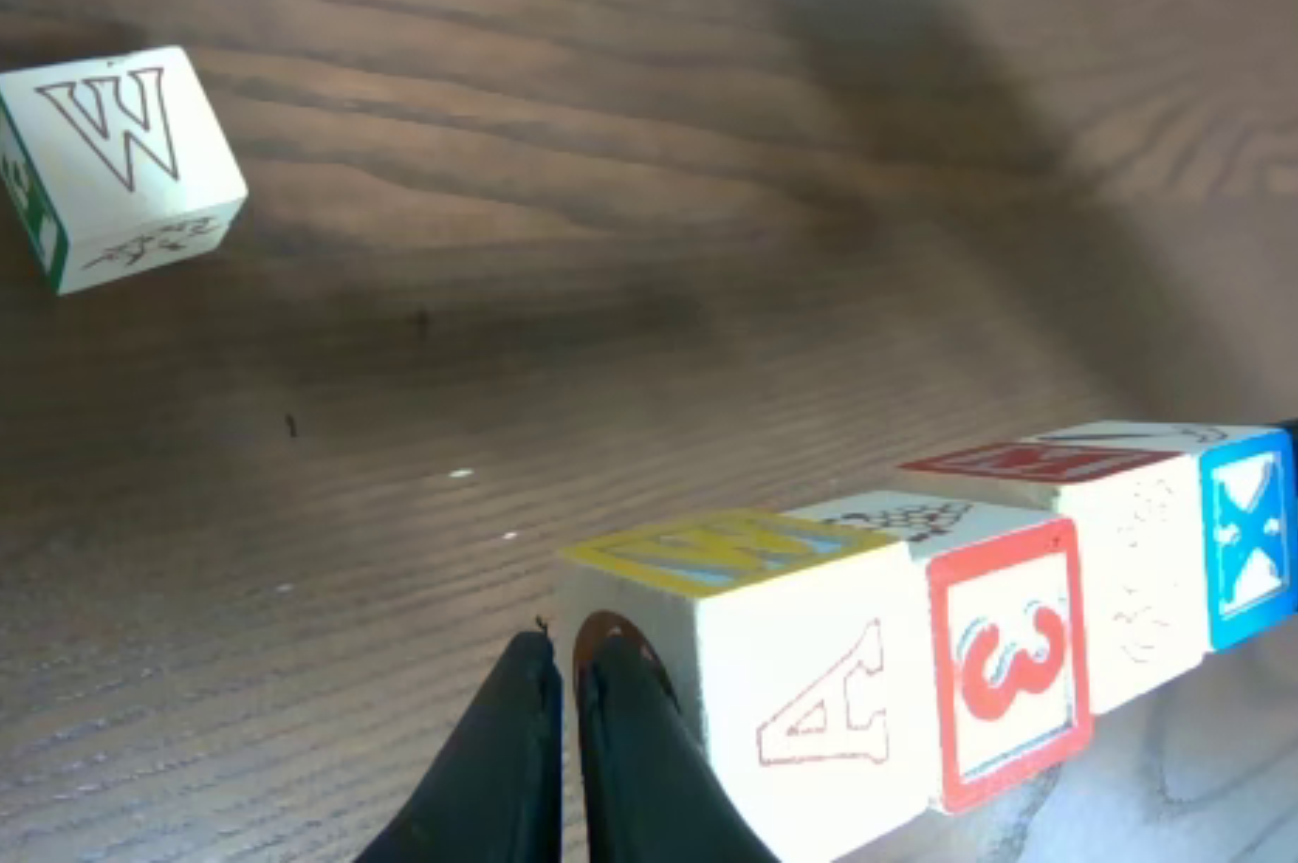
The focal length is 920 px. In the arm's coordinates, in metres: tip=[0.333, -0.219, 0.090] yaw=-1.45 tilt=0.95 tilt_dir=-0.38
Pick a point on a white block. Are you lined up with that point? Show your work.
White block: at (114, 162)
Going straight down, the gripper lands at: (279, 678)
Offset right in the image ≈ -0.046 m
Offset up in the image ≈ 0.078 m
Image right, in the arm's axes = (cos(yaw), sin(yaw)) = (cos(-1.45), sin(-1.45)) = (0.121, -0.993)
Image up, in the arm's axes = (-sin(yaw), cos(yaw)) = (0.993, 0.121)
Move = offset right · image right + offset up · image up = -0.046 · (0.121, -0.993) + 0.078 · (0.993, 0.121) = (0.072, 0.055) m
New position = tip + move = (0.333, -0.219) + (0.072, 0.055) = (0.405, -0.164) m
Distance to move = √(0.072² + 0.055²) = 0.091 m
Lined up (within 0.02 m)? 0.091 ≥ 0.02, so no
